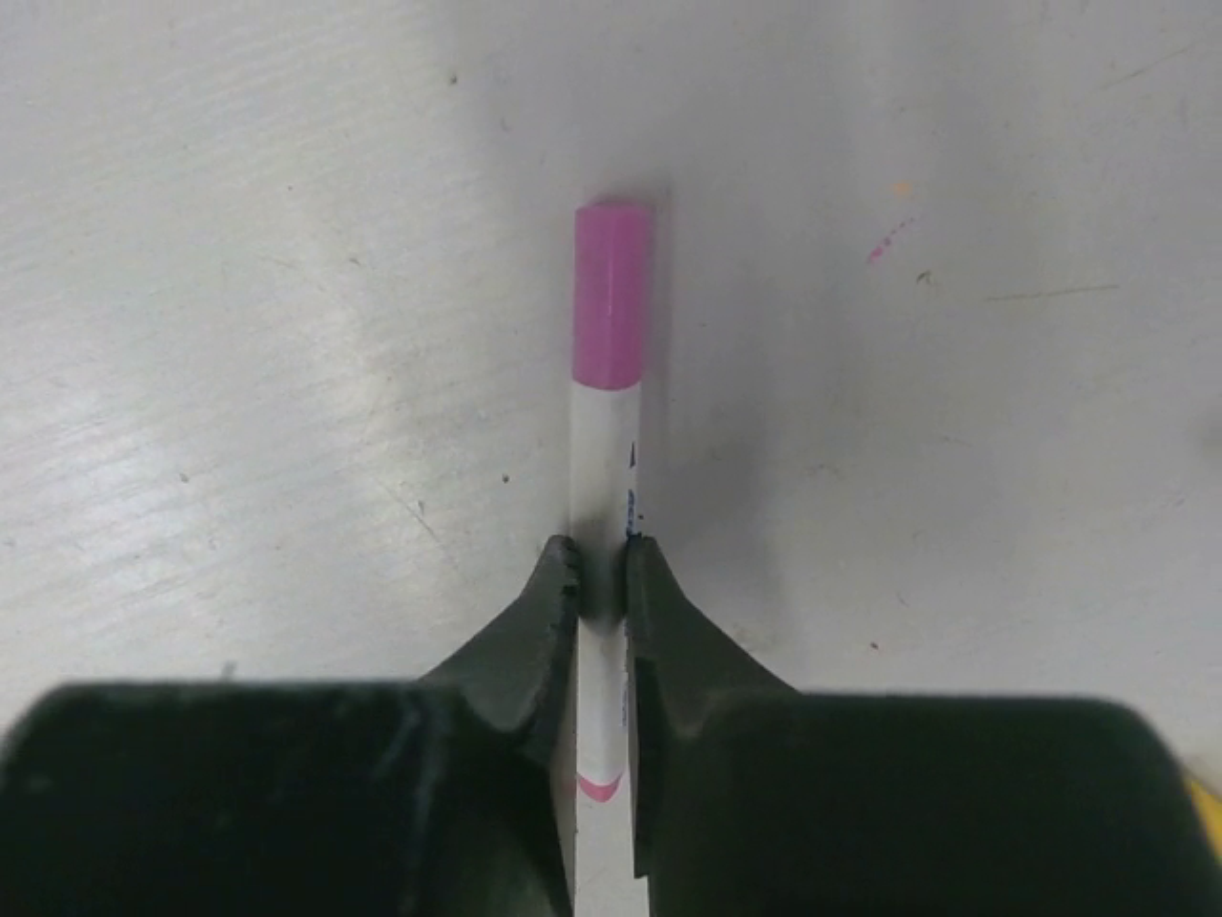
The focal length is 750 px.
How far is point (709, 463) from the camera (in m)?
0.146
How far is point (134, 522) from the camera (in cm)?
15.0
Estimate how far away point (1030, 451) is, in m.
0.145
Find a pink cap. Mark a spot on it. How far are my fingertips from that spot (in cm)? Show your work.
Where the fingertips would meet: at (606, 552), depth ≈ 14.9 cm
Pink cap: at (613, 230), depth ≈ 12.6 cm
Forward = object depth - fingertip depth = 12.6 - 14.9 = -2.3 cm
Right of the fingertips ≈ 0.1 cm
Down from the fingertips ≈ -5.7 cm
Total distance = sqrt(forward^2 + right^2 + down^2) = sqrt((-2.3)^2 + 0.1^2 + (-5.7)^2) = 6.1 cm
